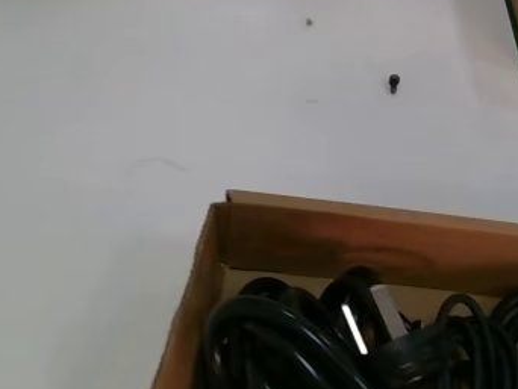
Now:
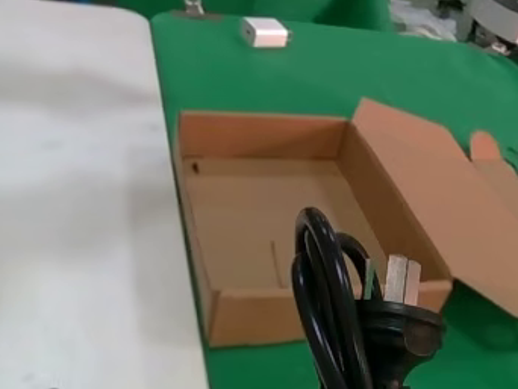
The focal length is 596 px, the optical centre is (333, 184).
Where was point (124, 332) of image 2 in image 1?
[449, 46]
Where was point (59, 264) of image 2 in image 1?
out of view
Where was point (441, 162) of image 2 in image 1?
out of view
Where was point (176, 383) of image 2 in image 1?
[500, 97]
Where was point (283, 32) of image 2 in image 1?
out of view
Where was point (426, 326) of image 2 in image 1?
on the gripper
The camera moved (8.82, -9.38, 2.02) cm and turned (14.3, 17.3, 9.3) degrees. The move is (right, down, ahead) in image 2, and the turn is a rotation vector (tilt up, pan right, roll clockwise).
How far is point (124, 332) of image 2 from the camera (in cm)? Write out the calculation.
Match in image 1: (449, 46)
Lens distortion: small
With the camera's turn undone = (449, 46) rotated by (-14.3, -17.3, -9.3) degrees = (255, 196)
Shift in y = 196 − 332 = -136 px
Pixels from centre = 196 − 184 = 12 px
Depth = (focal length × move down − pixels from centre × move ahead) ÷ shift = (596 × (-9.38) − 12 × 2.02) ÷ (-136) = (-5590.48 − 24.24) ÷ (-136) = -5614.72 ÷ (-136) = 41.3 cm
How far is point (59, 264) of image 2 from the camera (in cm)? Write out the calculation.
Match in image 1: out of view, so can't triangulate
Estimated depth ≈ 44.2 cm
